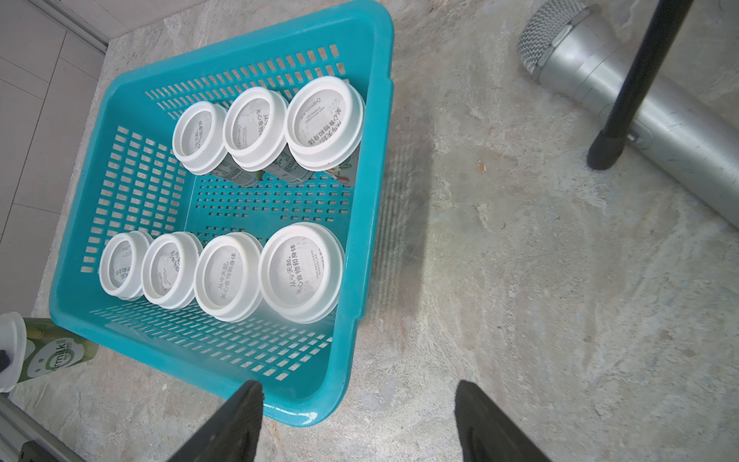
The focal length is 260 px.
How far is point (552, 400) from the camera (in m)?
0.189
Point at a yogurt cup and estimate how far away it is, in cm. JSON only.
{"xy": [198, 148], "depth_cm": 27.6}
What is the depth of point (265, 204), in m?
0.325
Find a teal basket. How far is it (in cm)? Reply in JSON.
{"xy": [137, 191], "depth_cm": 33.2}
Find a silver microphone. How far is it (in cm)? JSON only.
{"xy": [575, 56], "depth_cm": 18.6}
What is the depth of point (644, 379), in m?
0.173
